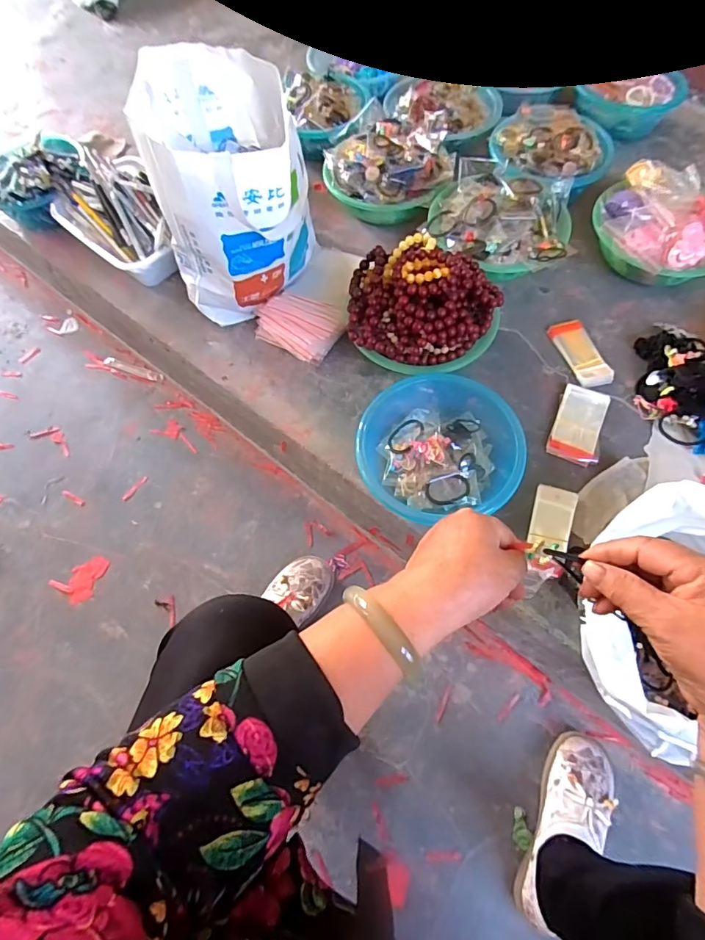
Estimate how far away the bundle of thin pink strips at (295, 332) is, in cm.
77.8
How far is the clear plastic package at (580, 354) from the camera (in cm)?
77.0
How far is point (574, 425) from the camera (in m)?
0.707
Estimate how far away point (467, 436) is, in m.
0.639
